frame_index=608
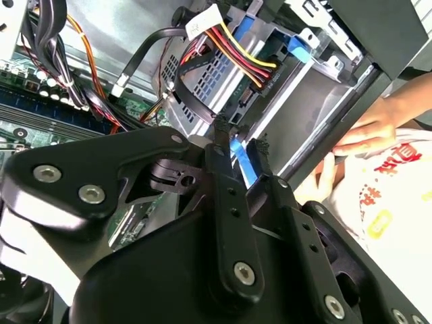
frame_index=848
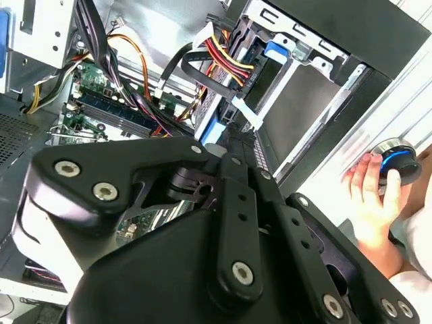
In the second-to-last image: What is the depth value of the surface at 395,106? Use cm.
48.0

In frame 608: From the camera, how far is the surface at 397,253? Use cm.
54.3

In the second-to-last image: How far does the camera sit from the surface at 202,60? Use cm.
19.2

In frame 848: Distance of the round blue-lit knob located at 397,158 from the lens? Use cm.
40.8

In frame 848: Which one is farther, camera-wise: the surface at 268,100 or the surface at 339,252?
surface at 268,100

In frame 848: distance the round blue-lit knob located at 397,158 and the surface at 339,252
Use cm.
39.1

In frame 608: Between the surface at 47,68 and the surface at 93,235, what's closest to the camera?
surface at 93,235

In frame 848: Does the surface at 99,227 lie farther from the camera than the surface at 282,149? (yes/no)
no

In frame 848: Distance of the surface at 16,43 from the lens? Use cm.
17.9

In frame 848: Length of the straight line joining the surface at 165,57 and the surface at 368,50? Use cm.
24.0

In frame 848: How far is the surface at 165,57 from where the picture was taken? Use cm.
34.2

